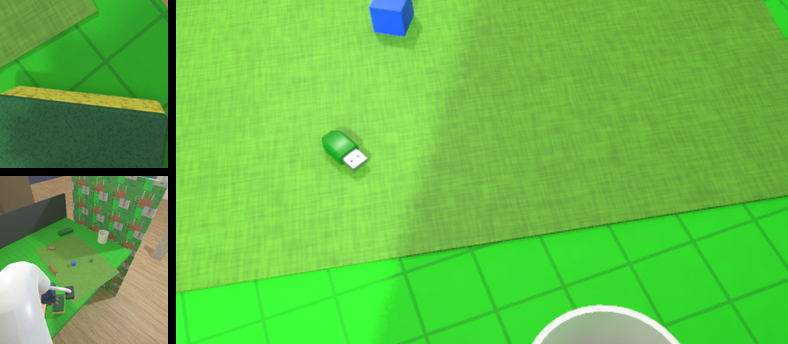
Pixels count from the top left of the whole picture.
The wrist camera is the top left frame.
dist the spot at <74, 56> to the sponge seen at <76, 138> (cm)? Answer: About 5.2 centimeters, straight-line.
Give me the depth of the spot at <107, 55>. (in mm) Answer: 157 millimeters, roughly.
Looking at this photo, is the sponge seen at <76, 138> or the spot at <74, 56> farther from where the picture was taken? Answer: I think the spot at <74, 56>.
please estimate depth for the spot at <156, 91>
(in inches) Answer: It's roughly 6.1 inches from the lens.
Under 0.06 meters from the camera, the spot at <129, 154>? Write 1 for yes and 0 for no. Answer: 0
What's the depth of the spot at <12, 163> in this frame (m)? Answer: It's about 0.140 meters away.
